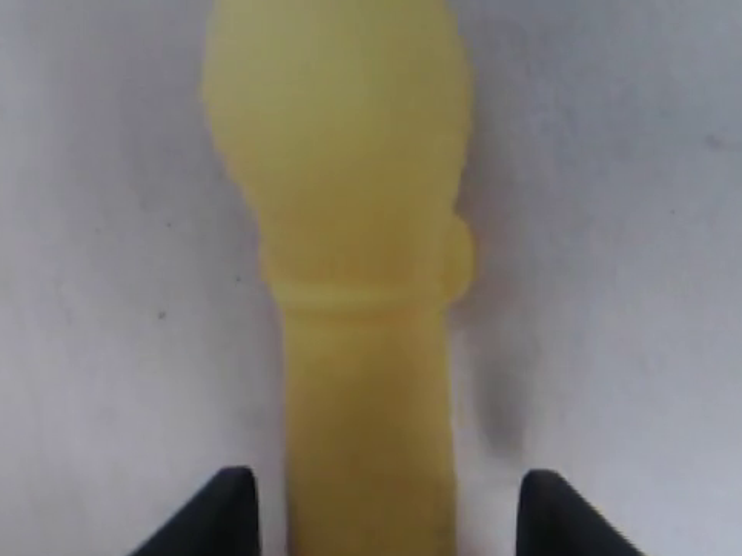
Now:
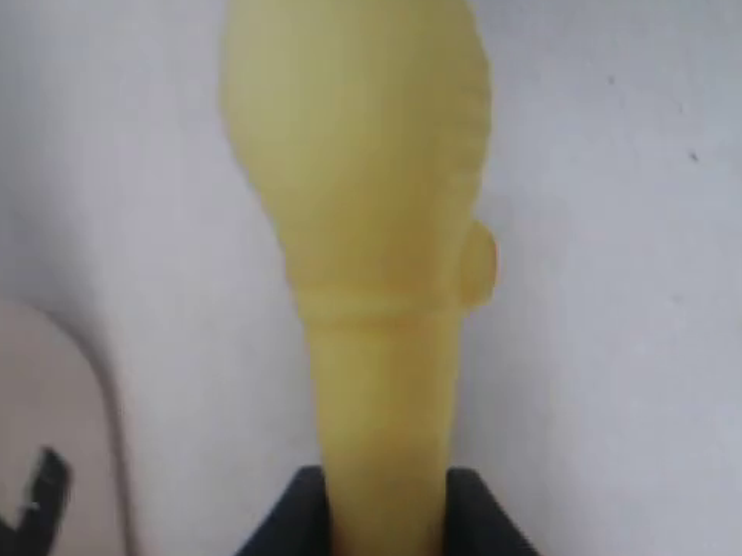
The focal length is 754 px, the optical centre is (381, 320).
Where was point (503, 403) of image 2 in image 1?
[464, 339]
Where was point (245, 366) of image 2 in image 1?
[67, 331]
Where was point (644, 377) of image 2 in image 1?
[679, 270]
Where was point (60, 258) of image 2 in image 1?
out of view
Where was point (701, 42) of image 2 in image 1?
out of view
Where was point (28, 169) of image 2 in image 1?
out of view
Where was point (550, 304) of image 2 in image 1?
[521, 175]
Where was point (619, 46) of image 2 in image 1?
out of view
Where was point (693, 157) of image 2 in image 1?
out of view
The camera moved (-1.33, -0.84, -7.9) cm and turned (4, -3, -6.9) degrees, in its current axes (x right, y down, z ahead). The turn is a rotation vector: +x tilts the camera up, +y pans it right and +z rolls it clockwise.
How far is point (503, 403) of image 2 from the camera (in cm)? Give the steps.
In image 1: (464, 339)
Lens distortion: small
Corrected for the turn = (464, 339) rotated by (-4, 3, 6.9) degrees = (499, 404)
Disparity in x = 499 - 503 = -4 px, too small to triangulate
Depth by eye: about 21.8 cm
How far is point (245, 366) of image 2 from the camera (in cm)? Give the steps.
In image 1: (67, 331)
Lens distortion: small
Corrected for the turn = (67, 331) rotated by (-4, 3, 6.9) degrees = (110, 348)
Disparity in x = 110 - 245 = -135 px
Pixels from centre = 110 - 381 = -271 px
Depth = (focal length * move right - pixels from centre * move ahead) / disparity = (754 * (-1.33) - (-271) * (-7.9)) / (-135) = (-1002.82 - 2140.9) / (-135) = -3143.72 / (-135) = 23.3 cm
